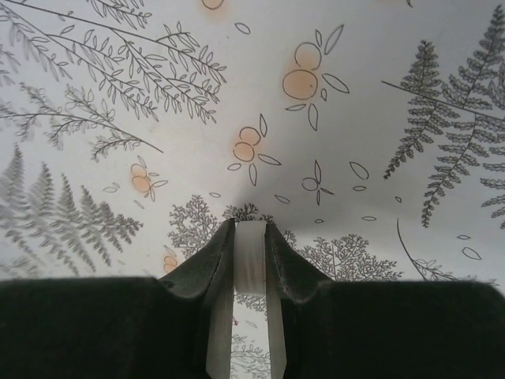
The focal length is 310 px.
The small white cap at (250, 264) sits 2 centimeters from the gripper's fingertips.
